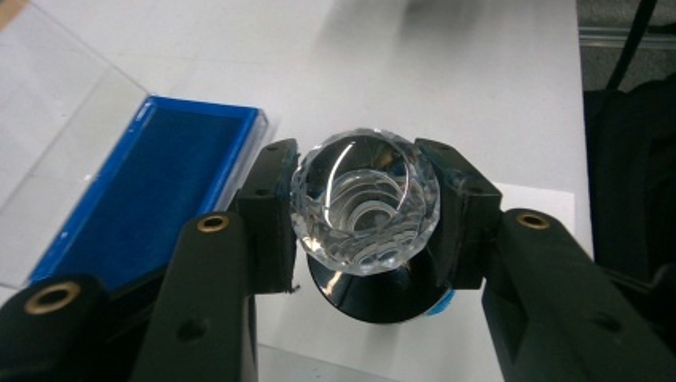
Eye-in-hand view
I'd like the distance from the camera to the spot at (24, 118). Use meters. Leave out the unit. Answer: 0.27
I'd like the distance from the camera to the spot at (499, 290). Use meters. Leave out the unit. Answer: 0.08
I'd like the distance from the camera to the spot at (10, 247). Use meters. Leave out the unit. Answer: 0.21
I'd like the distance from the camera to the spot at (542, 24). Use meters. Leave out the unit. Answer: 0.24
I'd like the distance from the camera to the spot at (459, 204). Use meters. Leave out the unit. Answer: 0.08
I'd like the distance from the camera to the spot at (569, 163). Use meters. Leave out the unit. Answer: 0.19
The spot at (233, 113) — depth in meters? Leave out the unit. Answer: 0.22
Distance from the spot at (459, 204) to the spot at (569, 163) in meters? Leave out the unit. Answer: 0.15
